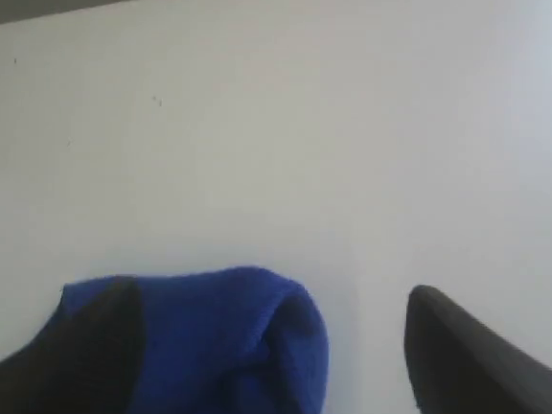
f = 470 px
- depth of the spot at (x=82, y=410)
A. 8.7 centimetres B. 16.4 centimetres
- A.
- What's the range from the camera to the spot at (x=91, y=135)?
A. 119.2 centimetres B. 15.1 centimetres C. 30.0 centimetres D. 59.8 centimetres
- C.
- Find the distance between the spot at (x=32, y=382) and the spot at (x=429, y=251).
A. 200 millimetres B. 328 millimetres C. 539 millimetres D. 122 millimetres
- A.
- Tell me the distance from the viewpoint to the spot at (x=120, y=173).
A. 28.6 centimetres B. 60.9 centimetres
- A.
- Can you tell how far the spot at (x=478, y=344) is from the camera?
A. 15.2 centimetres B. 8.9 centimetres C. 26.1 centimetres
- B.
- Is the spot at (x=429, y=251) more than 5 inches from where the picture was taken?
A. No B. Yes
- B.
